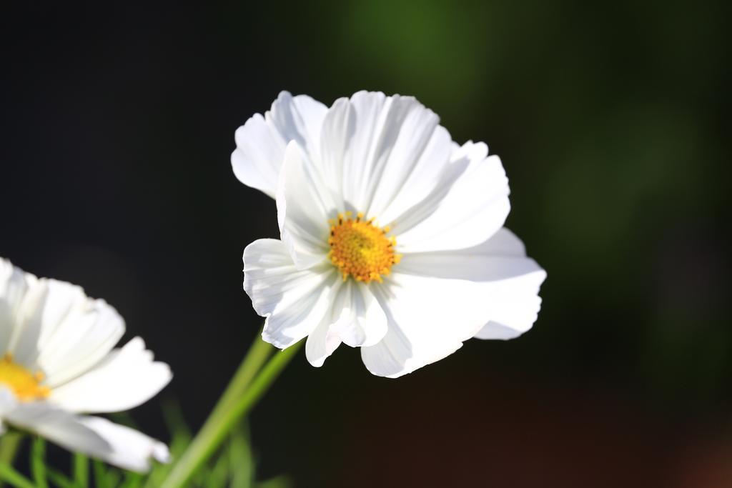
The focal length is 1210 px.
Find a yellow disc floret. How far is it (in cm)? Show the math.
Pixel: (361, 248)
Edges: (329, 220), (389, 272)
Apparent span = sqrt((389 - 329)^2 + (272 - 220)^2) = 79 px
True span ≈ 1.6 cm
Depth = focal length * true span / apparent span = 1210 * 1.6 / 79 = 24.5 cm
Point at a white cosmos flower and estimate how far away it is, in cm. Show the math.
Pixel: (380, 234)
Edges: (242, 126), (512, 337)
Apparent span = sqrt((512 - 242)^2 + (337 - 126)^2) = 343 px
True span ≈ 6.9 cm
Depth = focal length * true span / apparent span = 1210 * 6.9 / 343 = 24.3 cm
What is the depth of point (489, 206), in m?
0.243
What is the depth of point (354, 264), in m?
0.248
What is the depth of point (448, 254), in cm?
25.2
